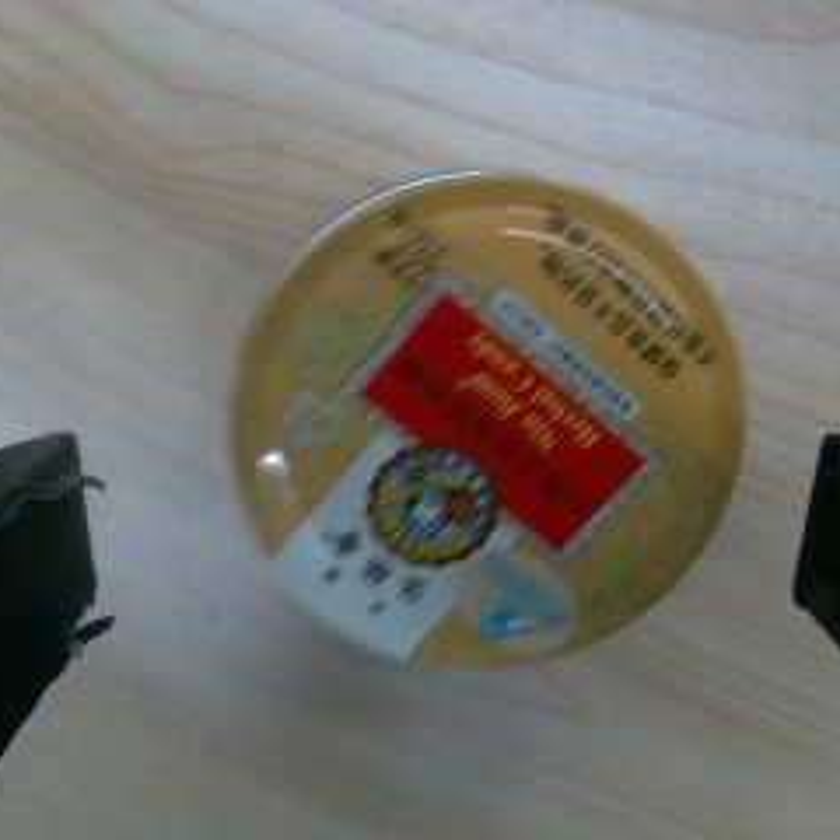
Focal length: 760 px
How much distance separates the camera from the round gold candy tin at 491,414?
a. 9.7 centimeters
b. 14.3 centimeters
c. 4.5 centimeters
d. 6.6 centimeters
a
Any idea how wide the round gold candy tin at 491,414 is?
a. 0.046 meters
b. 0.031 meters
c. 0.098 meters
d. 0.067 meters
d
